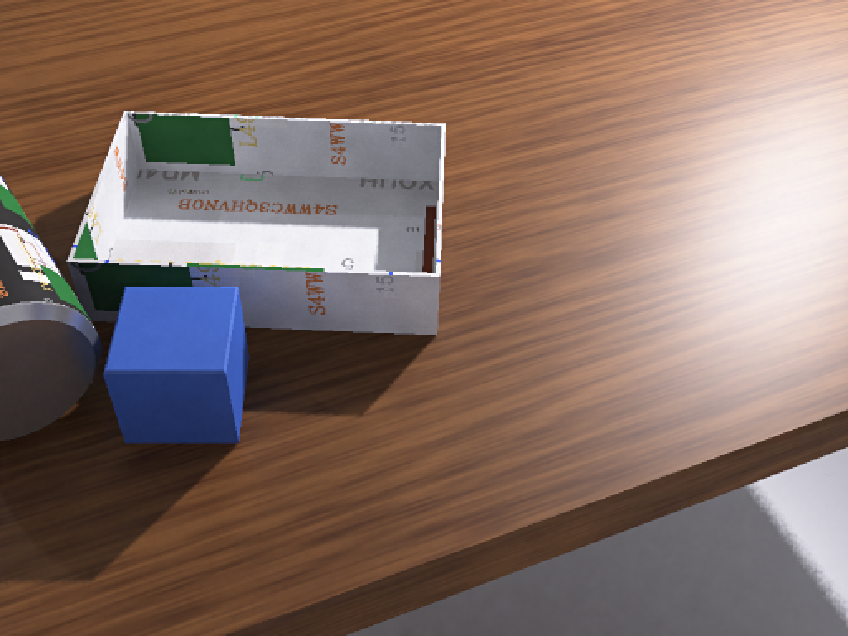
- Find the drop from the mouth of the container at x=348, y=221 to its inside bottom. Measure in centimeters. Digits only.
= 3.3
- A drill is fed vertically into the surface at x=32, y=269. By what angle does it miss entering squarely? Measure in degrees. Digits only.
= 41
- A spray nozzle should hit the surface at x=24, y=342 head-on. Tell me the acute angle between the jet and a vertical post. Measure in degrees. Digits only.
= 90
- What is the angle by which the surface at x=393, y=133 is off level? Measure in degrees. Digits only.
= 89
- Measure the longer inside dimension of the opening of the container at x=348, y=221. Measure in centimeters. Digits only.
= 14.5
